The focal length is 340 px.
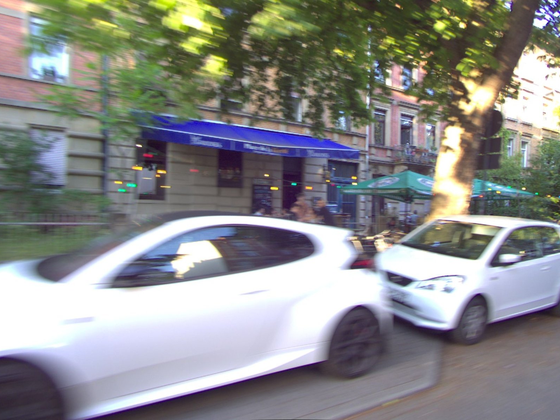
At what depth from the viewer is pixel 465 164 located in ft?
21.8

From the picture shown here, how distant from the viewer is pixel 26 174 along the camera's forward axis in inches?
400

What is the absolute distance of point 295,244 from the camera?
11.1 feet

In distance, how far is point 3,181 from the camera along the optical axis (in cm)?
1117

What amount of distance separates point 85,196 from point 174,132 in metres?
3.22

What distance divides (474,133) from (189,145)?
10.7 metres

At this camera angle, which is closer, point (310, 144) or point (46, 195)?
point (46, 195)

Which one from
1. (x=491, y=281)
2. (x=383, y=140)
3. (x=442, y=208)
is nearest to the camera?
(x=491, y=281)

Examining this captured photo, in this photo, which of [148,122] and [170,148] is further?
[170,148]

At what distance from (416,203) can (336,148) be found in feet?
29.1

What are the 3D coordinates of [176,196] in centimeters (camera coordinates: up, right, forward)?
(53, -416, 1407)

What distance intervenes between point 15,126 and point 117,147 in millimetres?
3102

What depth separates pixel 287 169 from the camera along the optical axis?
658 inches

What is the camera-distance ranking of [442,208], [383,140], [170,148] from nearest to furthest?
[442,208] → [170,148] → [383,140]

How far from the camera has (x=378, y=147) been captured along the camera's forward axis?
19272 millimetres

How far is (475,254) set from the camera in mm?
4369

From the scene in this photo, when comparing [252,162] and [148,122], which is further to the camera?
[252,162]

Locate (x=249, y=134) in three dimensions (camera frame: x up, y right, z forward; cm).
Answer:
(293, -124, 1394)

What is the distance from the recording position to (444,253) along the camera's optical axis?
442cm

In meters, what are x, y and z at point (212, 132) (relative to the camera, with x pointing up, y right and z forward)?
(2.77, -2.47, 12.87)

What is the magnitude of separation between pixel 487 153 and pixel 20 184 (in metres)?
13.0

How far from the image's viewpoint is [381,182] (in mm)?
13022

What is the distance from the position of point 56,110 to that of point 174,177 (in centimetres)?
436
